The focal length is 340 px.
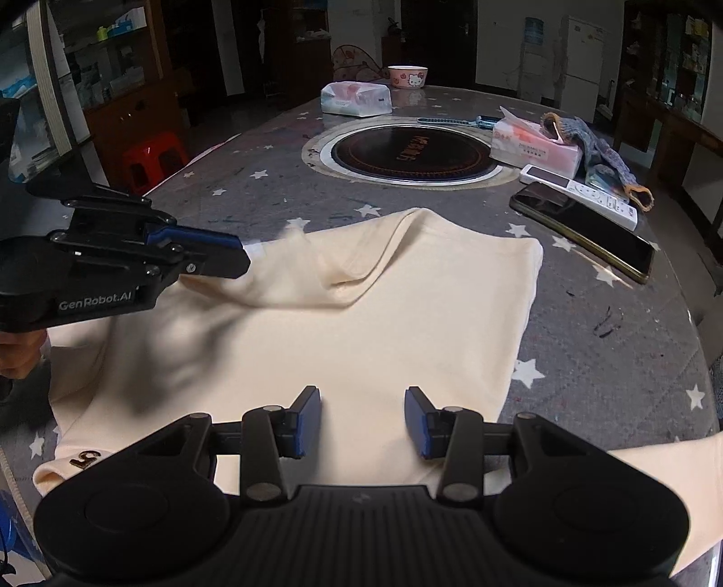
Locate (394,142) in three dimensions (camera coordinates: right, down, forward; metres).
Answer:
(0.050, -0.254, 0.454)

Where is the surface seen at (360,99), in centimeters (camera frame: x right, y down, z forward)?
(-0.1, -38.4, 51.9)

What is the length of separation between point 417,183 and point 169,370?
1.003ft

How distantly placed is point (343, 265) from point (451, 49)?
4.748 m

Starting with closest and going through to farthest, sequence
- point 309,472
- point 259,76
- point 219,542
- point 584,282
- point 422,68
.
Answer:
point 219,542 < point 309,472 < point 584,282 < point 422,68 < point 259,76

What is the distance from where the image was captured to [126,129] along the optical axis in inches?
56.08

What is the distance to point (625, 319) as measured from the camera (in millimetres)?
202

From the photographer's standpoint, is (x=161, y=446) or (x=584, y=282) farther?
(x=584, y=282)

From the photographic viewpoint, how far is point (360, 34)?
2963 millimetres

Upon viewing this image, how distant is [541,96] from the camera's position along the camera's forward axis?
3275mm

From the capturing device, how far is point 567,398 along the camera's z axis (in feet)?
0.548

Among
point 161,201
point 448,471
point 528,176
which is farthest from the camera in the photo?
point 161,201

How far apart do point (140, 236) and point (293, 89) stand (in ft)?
12.442

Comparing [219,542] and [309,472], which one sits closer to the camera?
[219,542]

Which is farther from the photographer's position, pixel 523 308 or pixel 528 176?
pixel 528 176

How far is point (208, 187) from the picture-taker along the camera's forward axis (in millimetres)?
384

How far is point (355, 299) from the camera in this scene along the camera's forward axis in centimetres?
22.0

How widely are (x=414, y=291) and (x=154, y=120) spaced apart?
2.274 meters

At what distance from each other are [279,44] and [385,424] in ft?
13.032

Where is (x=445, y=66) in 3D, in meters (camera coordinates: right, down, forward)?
(1.120, -3.266, 3.478)

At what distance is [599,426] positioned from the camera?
15.2 centimetres

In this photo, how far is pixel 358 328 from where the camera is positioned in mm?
206

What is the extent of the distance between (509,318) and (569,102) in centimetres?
448.2
